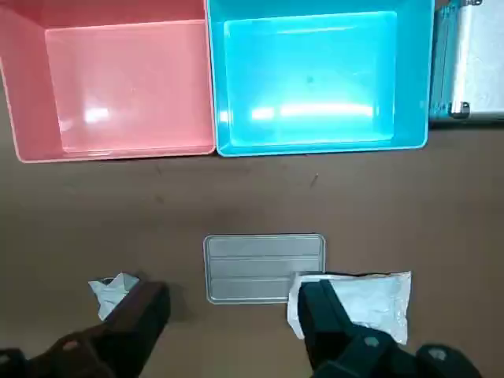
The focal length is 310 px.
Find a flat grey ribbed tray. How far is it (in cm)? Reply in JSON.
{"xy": [264, 264], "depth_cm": 60.6}
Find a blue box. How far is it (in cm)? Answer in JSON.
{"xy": [311, 79], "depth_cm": 54.2}
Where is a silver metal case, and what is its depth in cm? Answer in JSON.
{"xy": [471, 63], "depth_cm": 39.4}
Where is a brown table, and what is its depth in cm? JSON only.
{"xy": [236, 197], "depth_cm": 58.5}
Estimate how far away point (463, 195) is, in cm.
57.1
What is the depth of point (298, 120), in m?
0.56
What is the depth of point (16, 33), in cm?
48.7
